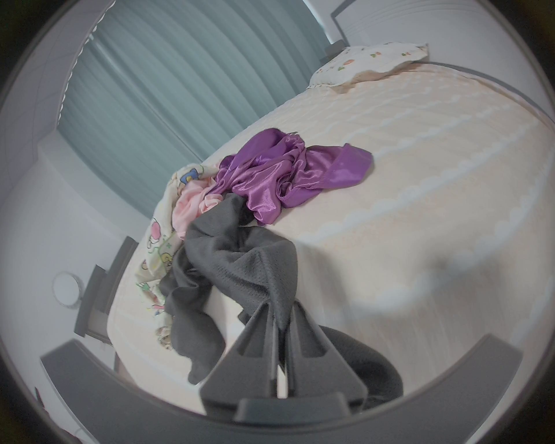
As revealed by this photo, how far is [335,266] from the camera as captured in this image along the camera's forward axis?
0.388ft

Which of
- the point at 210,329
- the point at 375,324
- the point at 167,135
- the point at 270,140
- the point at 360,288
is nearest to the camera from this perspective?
the point at 375,324

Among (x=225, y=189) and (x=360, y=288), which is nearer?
(x=360, y=288)

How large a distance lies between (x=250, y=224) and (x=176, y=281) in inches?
5.70

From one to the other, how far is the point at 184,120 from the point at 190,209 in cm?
161.3

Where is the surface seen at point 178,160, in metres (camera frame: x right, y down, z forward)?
(-1.160, -0.724, 1.492)

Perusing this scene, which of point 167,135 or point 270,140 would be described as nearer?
point 270,140

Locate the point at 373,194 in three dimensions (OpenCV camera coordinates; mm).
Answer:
(98, -29, 136)

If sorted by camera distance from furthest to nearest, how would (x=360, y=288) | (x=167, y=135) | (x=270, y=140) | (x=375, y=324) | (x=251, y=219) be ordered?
1. (x=167, y=135)
2. (x=270, y=140)
3. (x=251, y=219)
4. (x=360, y=288)
5. (x=375, y=324)

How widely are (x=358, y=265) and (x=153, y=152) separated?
7.069 feet

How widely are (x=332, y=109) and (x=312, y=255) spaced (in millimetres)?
401

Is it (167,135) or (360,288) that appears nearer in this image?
(360,288)

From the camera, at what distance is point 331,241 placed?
0.13 m

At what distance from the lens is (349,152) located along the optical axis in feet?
0.51

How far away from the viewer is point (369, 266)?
0.336ft

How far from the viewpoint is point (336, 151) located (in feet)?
0.55

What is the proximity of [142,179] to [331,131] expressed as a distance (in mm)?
2424

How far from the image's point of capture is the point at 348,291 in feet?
0.33

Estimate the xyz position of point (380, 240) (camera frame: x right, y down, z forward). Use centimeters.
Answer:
(8.6, 1.4, 10.8)

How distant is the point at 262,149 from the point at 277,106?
4.443ft

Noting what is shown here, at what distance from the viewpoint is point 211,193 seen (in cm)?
20.7

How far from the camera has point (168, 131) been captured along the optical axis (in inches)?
48.19

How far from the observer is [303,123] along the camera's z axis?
1.225 feet
